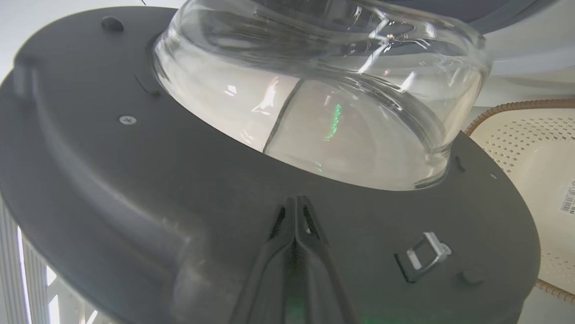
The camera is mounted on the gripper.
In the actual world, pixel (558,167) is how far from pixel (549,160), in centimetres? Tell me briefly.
Roughly 1.6 cm in a straight line.
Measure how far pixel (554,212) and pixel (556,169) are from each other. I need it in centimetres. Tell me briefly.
Straight line: 6.6 cm.
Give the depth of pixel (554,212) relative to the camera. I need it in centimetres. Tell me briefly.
It's roughly 34.6 cm from the lens.
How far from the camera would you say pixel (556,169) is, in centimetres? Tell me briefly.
Around 34.4 cm.
